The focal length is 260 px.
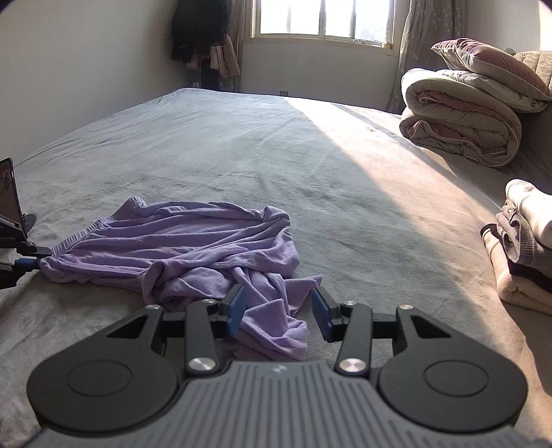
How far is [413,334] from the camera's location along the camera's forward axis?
2.60 inches

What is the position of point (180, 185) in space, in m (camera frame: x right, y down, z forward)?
(-0.182, -0.082, 0.457)

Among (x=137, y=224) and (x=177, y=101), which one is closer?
(x=137, y=224)

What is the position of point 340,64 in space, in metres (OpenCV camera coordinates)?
(0.582, -1.511, 1.965)

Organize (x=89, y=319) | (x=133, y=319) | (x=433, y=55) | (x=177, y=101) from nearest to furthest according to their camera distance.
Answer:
(x=133, y=319) → (x=89, y=319) → (x=177, y=101) → (x=433, y=55)

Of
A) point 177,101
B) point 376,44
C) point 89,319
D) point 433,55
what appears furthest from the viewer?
point 376,44

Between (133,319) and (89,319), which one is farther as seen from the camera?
(89,319)

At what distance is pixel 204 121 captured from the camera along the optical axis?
0.860m

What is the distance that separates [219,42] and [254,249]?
239.0 centimetres

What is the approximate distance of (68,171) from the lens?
20.98 inches

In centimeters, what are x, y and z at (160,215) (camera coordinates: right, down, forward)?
(-17.7, -2.0, 36.1)

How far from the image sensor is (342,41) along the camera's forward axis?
72.61 inches

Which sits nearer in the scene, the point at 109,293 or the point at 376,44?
the point at 109,293

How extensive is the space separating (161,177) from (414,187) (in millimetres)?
528

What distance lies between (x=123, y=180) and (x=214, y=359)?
1.761 feet

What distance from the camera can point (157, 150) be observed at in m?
0.615

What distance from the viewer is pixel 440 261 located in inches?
12.31

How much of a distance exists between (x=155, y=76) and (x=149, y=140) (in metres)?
1.784

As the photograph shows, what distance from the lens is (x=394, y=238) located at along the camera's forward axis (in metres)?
0.352

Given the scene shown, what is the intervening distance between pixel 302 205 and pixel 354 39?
2.333 meters

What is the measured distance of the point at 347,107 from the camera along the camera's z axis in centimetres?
119.0

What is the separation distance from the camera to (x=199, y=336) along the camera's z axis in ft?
0.236

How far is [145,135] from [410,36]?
6.888 ft
